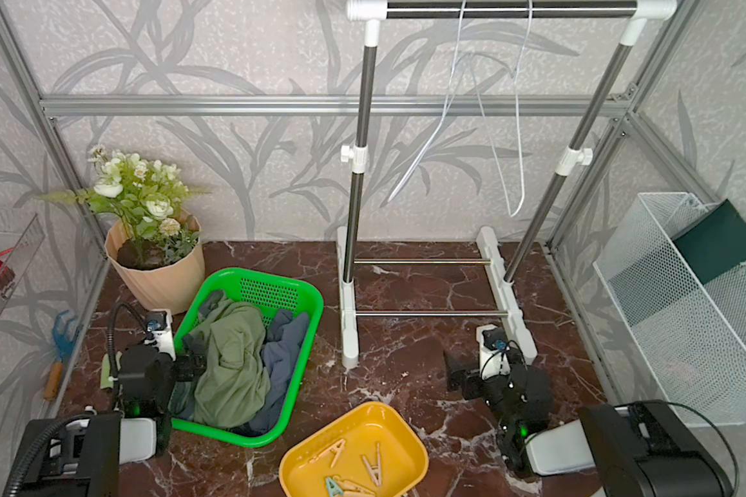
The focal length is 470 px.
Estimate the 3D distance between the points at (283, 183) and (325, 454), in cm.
62.4
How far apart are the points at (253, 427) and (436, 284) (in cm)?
55.4
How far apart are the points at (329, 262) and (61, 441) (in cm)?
78.8
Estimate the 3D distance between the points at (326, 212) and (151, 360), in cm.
63.3
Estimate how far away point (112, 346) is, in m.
0.691
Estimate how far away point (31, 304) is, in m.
0.978
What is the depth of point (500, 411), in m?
0.788
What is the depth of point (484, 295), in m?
1.130
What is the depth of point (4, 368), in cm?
89.0
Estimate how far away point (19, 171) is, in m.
0.934
